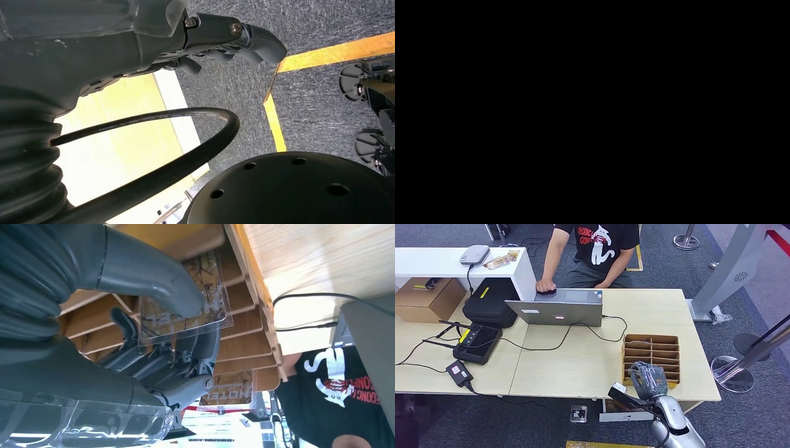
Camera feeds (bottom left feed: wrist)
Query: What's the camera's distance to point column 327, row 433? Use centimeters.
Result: That's 79.5 cm.
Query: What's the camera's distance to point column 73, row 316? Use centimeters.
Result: That's 22.0 cm.
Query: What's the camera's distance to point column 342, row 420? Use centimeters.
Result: That's 78.0 cm.
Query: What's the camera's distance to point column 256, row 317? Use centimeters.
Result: That's 16.6 cm.
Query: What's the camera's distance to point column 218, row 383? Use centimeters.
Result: That's 21.5 cm.
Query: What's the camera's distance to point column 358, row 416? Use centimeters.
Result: That's 75.8 cm.
